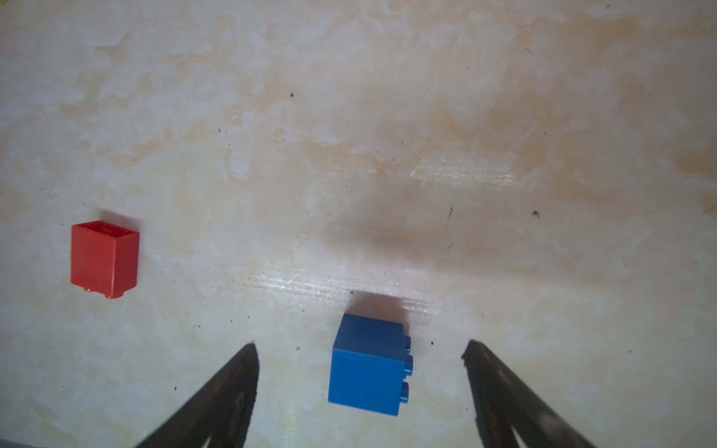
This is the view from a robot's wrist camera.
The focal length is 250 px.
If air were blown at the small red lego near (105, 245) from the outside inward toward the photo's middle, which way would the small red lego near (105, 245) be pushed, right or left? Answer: right
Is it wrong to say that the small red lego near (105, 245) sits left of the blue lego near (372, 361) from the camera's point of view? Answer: no
